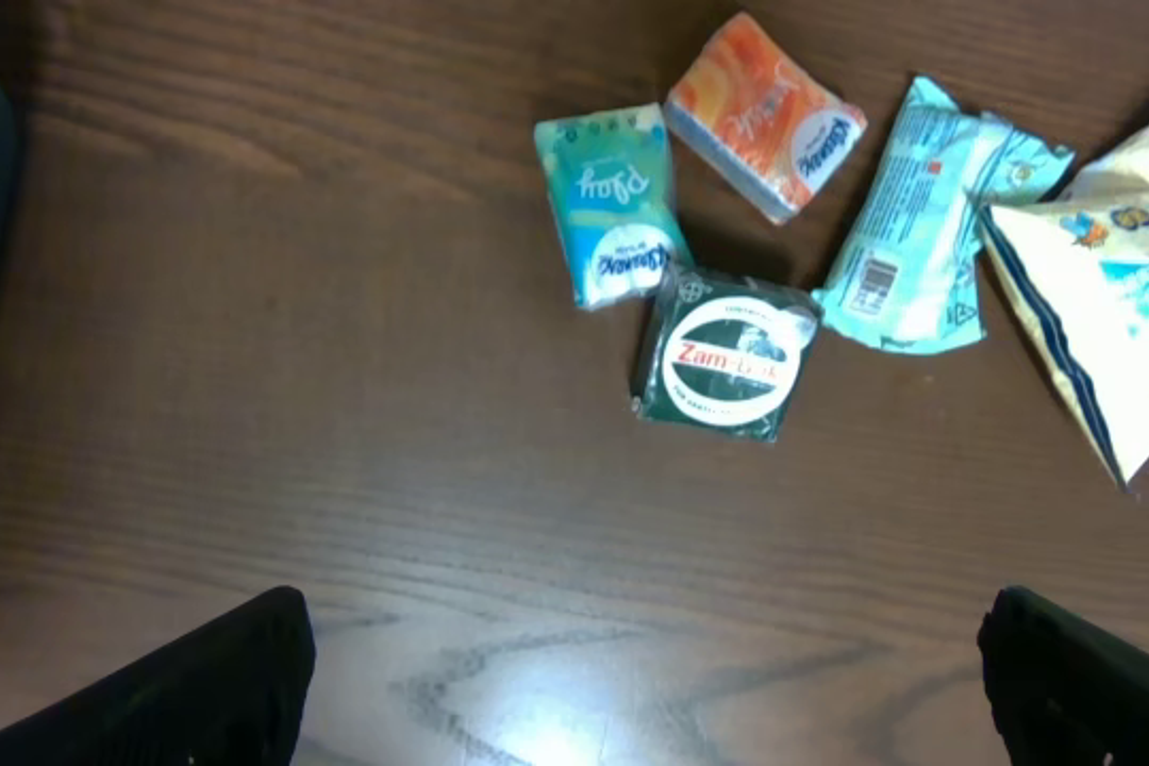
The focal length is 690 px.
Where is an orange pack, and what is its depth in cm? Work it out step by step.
Location: (767, 118)
Endpoints: (694, 62), (828, 177)
Span in the image = √((828 - 694)² + (177 - 62)²) = 177 px
Real span ≈ 7.3 cm
Distance from the camera = focal length · real span / span in the image = 690 · 7.3 / 177 = 28.5 cm
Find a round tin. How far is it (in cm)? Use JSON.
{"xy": [728, 364], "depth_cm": 27.7}
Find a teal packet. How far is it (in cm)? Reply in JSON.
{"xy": [918, 213], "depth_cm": 29.2}
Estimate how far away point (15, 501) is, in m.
0.28
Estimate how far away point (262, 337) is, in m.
0.29
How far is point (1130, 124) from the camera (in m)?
0.34
